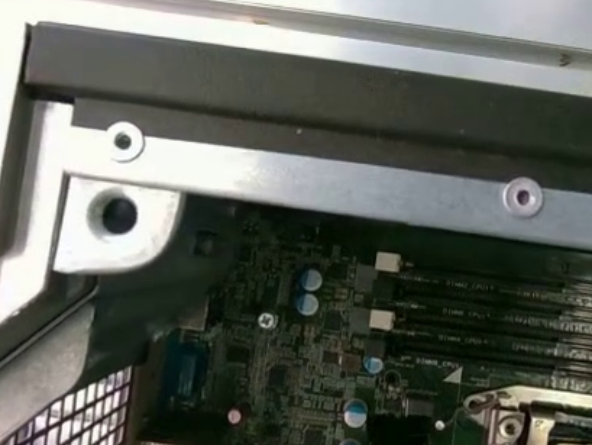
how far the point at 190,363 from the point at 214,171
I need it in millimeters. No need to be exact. 156 millimeters
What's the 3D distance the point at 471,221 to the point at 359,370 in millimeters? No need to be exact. 156 millimeters
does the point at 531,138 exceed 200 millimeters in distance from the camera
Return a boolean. false
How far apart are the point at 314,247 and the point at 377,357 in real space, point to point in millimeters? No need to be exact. 48 millimeters
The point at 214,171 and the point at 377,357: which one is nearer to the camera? the point at 214,171
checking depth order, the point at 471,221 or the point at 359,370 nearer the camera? the point at 471,221
